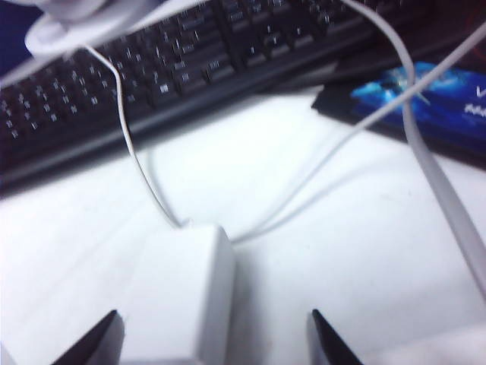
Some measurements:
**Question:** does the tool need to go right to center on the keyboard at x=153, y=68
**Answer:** No

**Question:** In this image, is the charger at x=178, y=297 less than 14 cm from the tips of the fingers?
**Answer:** Yes

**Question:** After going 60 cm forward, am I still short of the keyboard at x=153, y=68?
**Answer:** No

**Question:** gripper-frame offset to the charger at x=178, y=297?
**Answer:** Left 2.2 cm, down 4.0 cm and forward 3.9 cm

